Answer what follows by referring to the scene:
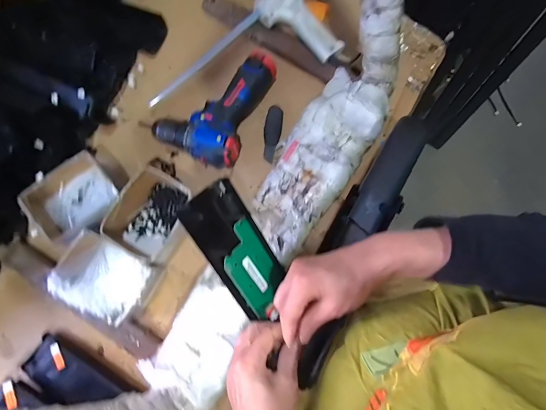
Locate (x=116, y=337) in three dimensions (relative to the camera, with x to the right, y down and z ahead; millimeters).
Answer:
(-233, 198, 487)

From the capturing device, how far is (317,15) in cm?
60.0

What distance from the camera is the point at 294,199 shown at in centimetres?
50.3

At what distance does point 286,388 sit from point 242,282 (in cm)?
11.8

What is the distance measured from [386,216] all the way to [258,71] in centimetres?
31.9

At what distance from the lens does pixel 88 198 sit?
499mm

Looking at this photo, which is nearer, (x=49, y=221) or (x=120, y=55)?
(x=49, y=221)

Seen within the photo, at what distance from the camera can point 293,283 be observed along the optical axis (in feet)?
1.06

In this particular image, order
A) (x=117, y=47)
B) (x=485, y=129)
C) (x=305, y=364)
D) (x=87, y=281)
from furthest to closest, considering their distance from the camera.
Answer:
(x=485, y=129), (x=117, y=47), (x=87, y=281), (x=305, y=364)

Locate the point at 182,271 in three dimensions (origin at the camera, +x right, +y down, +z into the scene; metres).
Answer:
(-0.146, 0.108, 0.527)

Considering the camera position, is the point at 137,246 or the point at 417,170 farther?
the point at 417,170

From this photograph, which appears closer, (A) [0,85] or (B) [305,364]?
(B) [305,364]

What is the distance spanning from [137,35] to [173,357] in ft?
1.77

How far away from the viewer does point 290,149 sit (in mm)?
537

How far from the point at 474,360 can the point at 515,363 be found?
21 millimetres

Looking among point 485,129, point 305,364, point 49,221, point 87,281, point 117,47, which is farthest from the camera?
point 485,129

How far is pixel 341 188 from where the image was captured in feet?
1.65

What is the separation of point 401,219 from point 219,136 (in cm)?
169.0

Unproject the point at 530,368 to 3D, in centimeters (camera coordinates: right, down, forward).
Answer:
(13.9, 8.8, 17.6)

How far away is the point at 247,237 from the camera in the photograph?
385 millimetres

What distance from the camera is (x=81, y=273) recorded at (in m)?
0.46

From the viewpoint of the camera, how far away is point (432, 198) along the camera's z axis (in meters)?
1.86

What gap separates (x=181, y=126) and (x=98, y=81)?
6.52 inches
